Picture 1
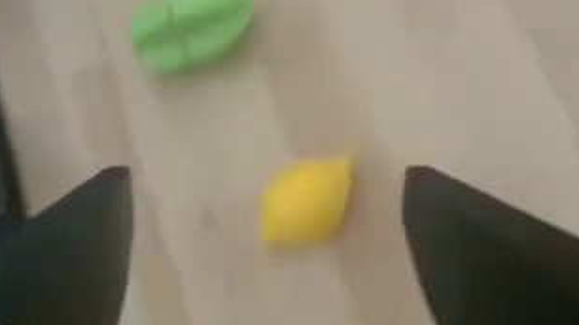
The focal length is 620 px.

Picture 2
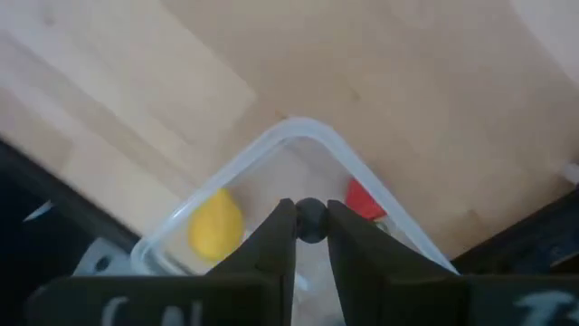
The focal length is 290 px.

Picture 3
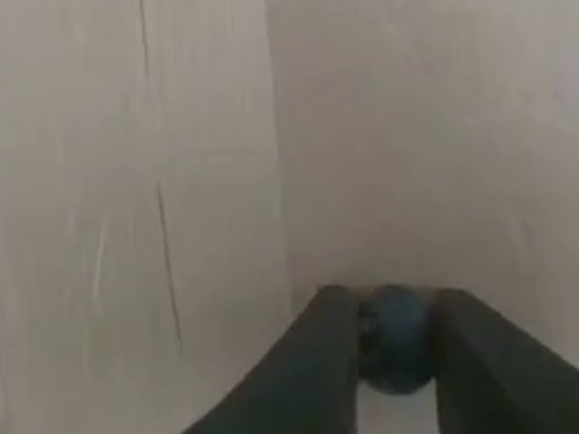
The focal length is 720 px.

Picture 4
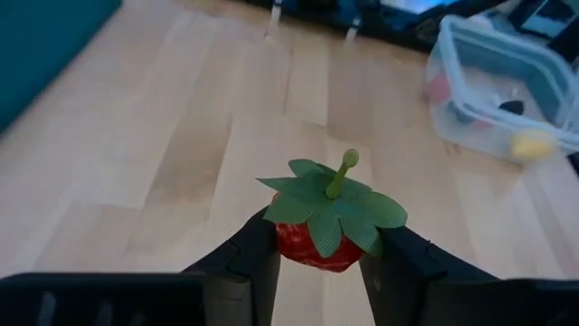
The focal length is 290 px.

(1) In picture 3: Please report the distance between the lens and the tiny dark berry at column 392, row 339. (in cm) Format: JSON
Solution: {"value_cm": 9.5}
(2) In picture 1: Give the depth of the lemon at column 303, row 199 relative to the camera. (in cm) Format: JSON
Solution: {"value_cm": 32.3}
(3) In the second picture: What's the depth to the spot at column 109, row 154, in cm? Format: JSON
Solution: {"value_cm": 24.4}
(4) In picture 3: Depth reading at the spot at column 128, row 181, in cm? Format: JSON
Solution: {"value_cm": 9.5}
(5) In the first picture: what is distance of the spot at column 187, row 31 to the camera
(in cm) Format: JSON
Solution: {"value_cm": 35.0}
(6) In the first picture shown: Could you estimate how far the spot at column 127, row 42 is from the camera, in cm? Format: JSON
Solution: {"value_cm": 40.1}
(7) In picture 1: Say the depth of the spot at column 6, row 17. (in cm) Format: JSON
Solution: {"value_cm": 43.0}
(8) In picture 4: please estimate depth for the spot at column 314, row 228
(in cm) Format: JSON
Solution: {"value_cm": 8.3}
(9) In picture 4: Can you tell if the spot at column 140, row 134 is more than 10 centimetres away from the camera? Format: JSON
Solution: {"value": true}
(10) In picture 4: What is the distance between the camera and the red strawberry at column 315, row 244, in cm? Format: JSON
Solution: {"value_cm": 8.1}
